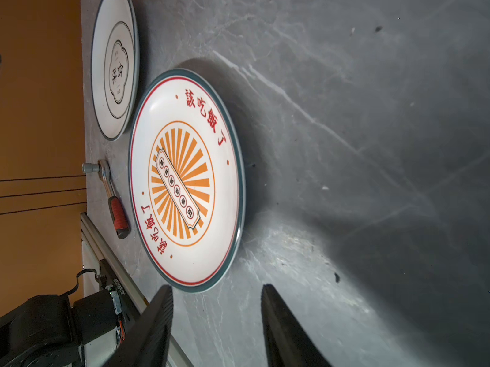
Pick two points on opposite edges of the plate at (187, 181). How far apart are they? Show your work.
True size ≈ 16.9 cm
Edges: (181, 69), (193, 291)
Size in pixels = √((193 − 181)² + (291 − 69)²) = 222 px
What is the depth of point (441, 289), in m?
0.080
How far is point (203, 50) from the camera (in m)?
0.169
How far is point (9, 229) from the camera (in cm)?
48.7
